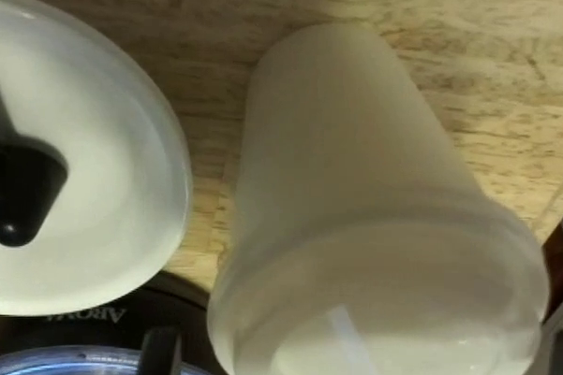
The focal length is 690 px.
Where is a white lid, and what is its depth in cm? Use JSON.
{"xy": [377, 323], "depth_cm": 14.5}
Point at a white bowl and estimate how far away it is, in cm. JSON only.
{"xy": [52, 77], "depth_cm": 23.9}
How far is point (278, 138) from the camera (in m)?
0.190
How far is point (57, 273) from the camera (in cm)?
28.5
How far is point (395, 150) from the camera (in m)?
0.166
